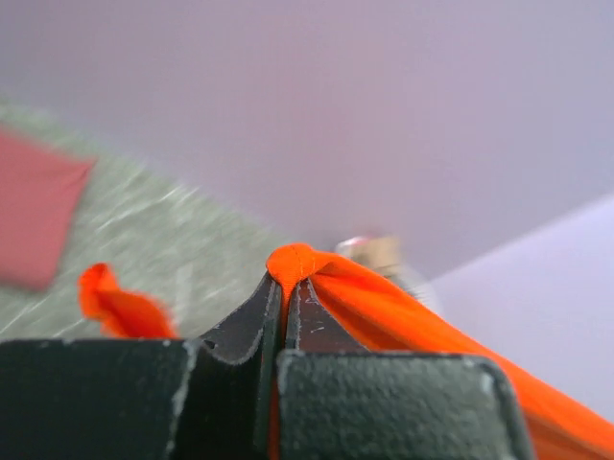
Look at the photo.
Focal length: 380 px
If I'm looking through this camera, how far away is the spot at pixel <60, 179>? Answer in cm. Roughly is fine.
50 cm
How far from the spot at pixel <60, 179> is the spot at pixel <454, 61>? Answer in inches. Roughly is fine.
23 in
